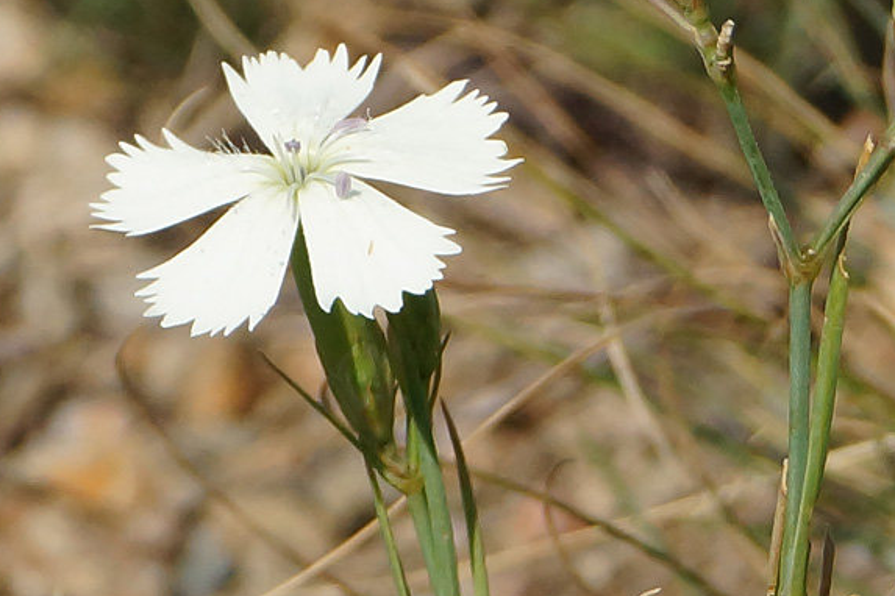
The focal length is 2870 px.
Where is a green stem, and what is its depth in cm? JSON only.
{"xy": [753, 149], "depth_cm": 17.5}
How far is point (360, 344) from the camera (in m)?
0.18
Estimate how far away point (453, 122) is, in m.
0.19
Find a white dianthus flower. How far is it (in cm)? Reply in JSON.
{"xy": [305, 194], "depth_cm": 18.3}
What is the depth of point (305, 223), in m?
0.18
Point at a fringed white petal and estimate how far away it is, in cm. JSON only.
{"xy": [370, 247], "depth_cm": 17.8}
